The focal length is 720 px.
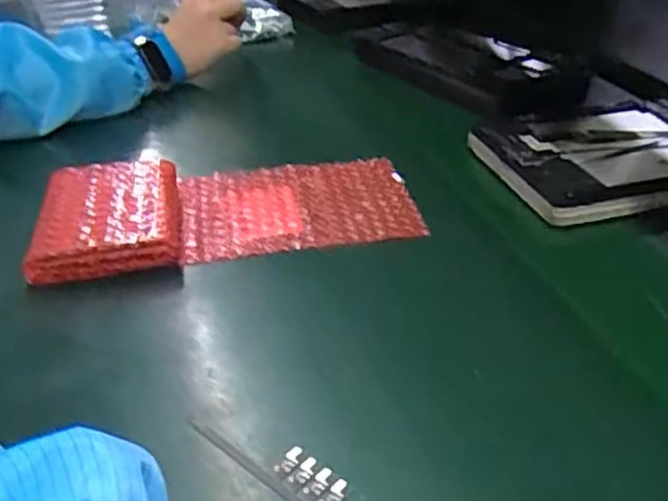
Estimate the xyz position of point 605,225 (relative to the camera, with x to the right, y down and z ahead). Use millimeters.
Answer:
(220, -20, 566)

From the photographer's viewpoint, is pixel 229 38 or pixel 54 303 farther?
pixel 229 38

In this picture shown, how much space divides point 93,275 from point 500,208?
0.334 meters

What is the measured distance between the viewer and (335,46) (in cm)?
90.8

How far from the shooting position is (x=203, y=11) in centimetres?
82.2

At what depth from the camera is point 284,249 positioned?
0.515 meters

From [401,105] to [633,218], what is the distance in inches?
13.95

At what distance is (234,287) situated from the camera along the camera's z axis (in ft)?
1.576

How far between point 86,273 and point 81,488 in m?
0.243

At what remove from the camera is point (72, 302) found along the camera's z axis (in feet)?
1.578

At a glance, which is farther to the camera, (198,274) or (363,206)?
(363,206)

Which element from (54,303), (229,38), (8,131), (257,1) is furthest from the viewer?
(257,1)

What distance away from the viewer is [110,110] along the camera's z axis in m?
0.703

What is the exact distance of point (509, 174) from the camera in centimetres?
59.9

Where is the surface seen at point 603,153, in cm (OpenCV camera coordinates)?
(23.8, -8.6, 61.9)

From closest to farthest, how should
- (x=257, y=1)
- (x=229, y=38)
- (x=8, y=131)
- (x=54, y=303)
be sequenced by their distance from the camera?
(x=54, y=303), (x=8, y=131), (x=229, y=38), (x=257, y=1)

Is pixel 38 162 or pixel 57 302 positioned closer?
pixel 57 302

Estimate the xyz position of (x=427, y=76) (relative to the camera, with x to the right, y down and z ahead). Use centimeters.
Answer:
(10.4, -19.4, 79.3)

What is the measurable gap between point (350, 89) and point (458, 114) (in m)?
0.167

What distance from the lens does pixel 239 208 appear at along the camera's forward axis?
1.805ft

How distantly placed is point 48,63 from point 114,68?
5.7 cm

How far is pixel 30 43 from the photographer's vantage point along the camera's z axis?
2.175 ft

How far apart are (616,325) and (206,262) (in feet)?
0.908
